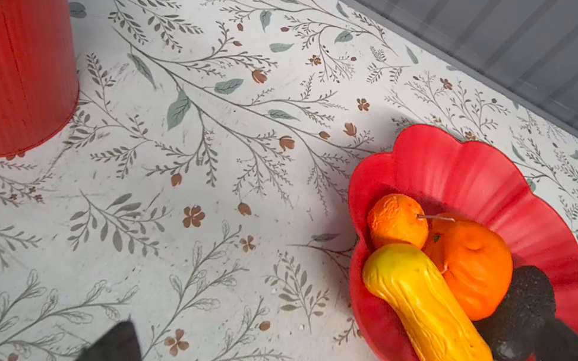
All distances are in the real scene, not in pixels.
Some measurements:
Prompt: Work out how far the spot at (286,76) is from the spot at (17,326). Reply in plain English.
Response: distance from the spot at (286,76) to the spot at (17,326) is roughly 27.3 cm

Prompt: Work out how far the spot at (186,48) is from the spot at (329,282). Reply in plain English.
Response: distance from the spot at (186,48) to the spot at (329,282) is roughly 23.9 cm

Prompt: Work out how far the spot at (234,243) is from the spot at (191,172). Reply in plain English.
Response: distance from the spot at (234,243) to the spot at (191,172) is roughly 6.4 cm

